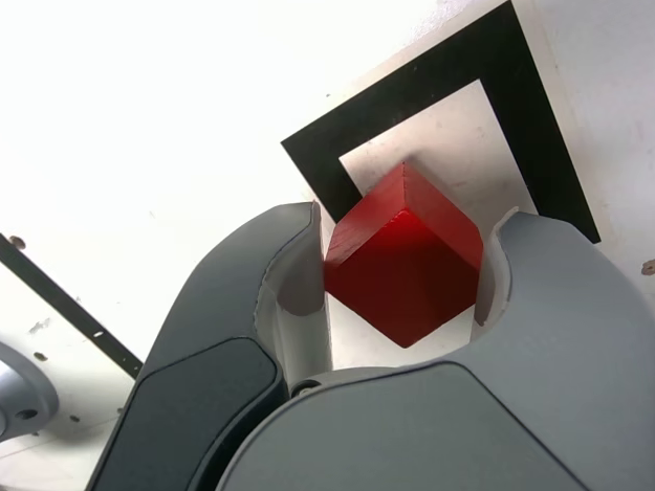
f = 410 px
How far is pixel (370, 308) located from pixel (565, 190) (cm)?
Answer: 10.0cm
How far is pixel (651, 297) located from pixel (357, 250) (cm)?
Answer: 15.5cm
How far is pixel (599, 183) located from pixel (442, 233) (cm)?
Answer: 8.8cm
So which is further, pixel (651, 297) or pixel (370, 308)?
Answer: pixel (651, 297)
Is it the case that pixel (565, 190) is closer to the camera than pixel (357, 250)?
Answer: no
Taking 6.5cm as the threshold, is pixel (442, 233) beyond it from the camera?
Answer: yes
